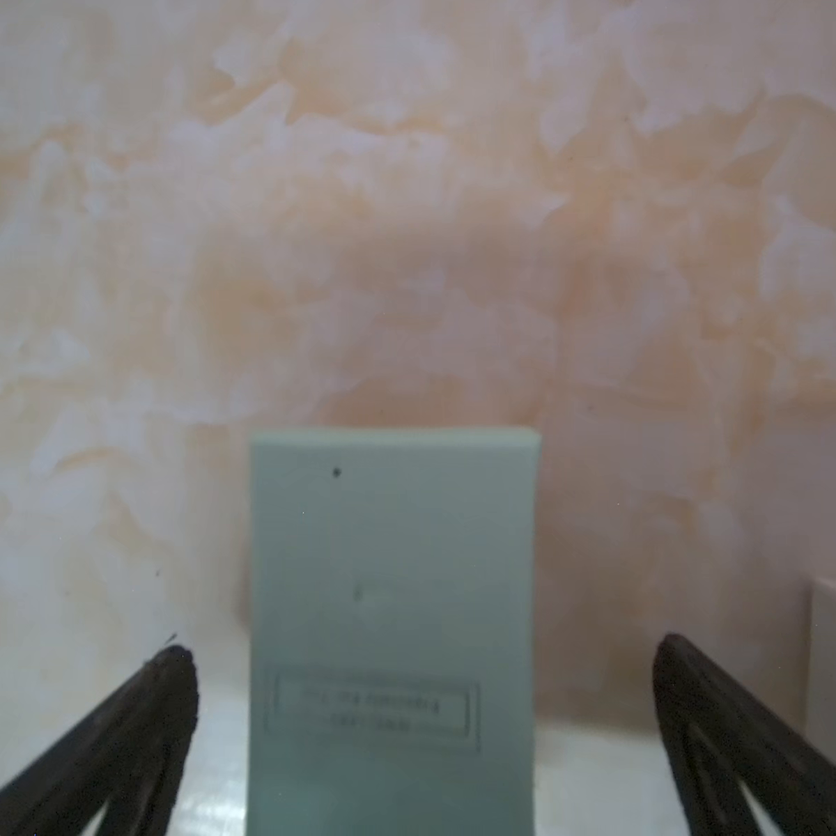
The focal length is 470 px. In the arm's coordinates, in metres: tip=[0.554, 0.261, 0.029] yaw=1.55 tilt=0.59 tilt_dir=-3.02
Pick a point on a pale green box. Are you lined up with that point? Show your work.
Pale green box: pixel (425, 779)
Spot straight below the gripper: (427, 669)
Gap right in the picture ≈ 0.001 m
Gap up in the picture ≈ -0.008 m
Picture right, in the arm's axes = (cos(yaw), sin(yaw)) = (cos(1.55), sin(1.55)) = (0.021, 1.000)
Picture up, in the arm's axes = (-sin(yaw), cos(yaw)) = (-1.000, 0.021)
Move = gap right × picture right + gap up × picture up = 0.001 × (0.021, 1.000) + (-0.008) × (-1.000, 0.021) = (0.008, 0.001) m
New position = tip + move = (0.554, 0.261) + (0.008, 0.001) = (0.562, 0.262) m
Distance to move = √(0.008² + 0.001²) = 0.008 m
Lined up (within 0.02 m)? 0.008 < 0.02, so yes
